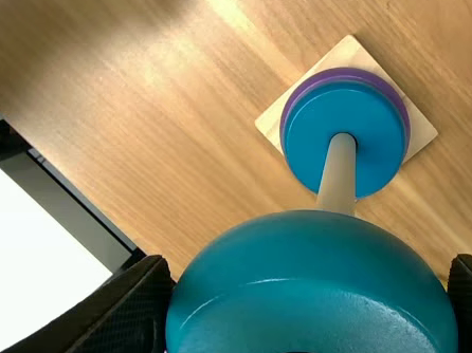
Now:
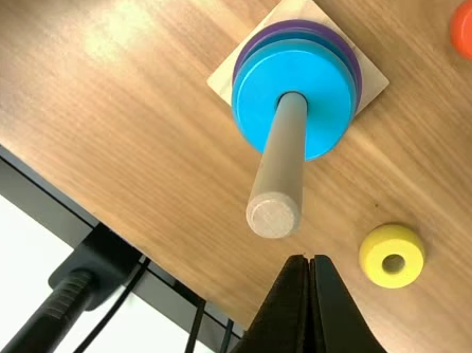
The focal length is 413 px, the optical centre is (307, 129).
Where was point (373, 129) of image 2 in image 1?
[418, 178]
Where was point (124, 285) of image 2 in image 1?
hidden
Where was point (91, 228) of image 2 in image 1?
[130, 253]
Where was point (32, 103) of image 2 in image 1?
[87, 130]
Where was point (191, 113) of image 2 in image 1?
[236, 150]
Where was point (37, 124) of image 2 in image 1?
[90, 150]
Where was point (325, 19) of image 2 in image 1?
[376, 68]
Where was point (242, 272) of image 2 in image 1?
hidden
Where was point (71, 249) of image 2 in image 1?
[109, 273]
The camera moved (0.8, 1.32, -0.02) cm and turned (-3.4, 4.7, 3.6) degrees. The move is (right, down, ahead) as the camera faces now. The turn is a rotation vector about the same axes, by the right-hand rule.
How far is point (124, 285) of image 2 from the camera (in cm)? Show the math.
Same point in image 1: hidden, so can't triangulate
Depth ≈ 33.8 cm
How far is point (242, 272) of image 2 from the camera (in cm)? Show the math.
Same point in image 1: hidden, so can't triangulate
Depth ≈ 32.7 cm
